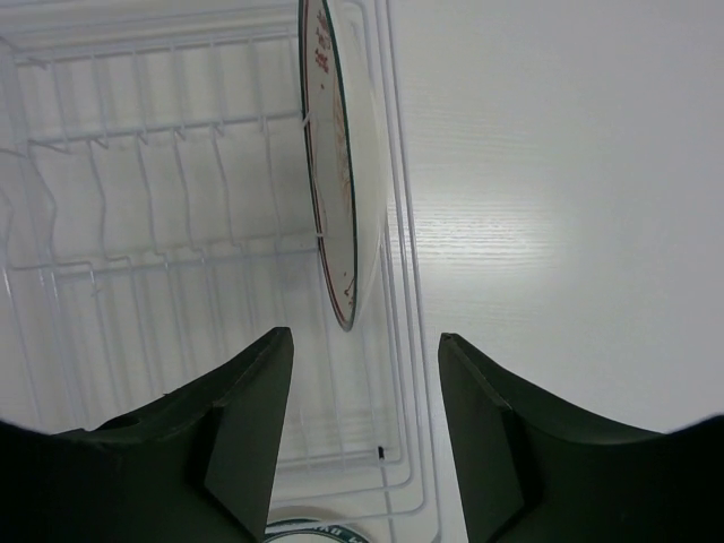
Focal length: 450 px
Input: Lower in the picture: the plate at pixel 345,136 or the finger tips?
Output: The finger tips.
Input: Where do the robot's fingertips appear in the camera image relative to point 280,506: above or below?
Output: Above.
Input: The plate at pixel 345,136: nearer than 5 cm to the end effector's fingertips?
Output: No.
